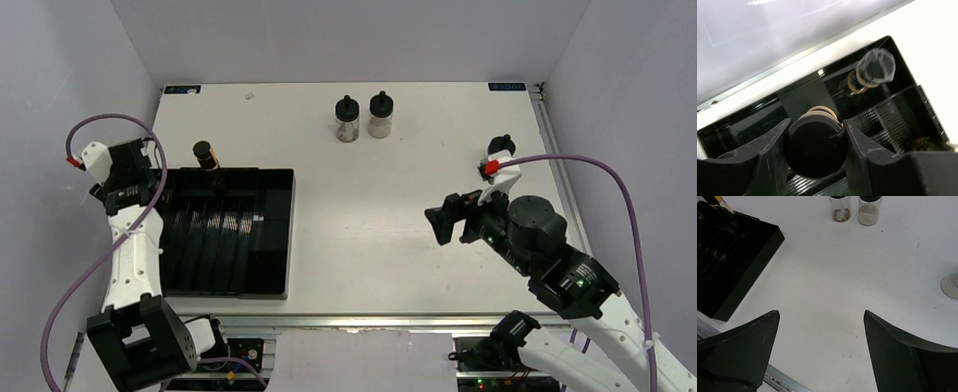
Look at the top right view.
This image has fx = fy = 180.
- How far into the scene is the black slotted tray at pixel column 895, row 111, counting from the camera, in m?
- 0.309 metres
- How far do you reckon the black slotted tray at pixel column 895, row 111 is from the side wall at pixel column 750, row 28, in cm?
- 25.3 centimetres
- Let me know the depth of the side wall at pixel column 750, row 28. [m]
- 0.210 metres
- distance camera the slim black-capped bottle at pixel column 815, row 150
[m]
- 0.111 metres
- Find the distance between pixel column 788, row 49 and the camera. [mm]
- 313 millimetres
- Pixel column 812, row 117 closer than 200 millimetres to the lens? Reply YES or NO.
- YES
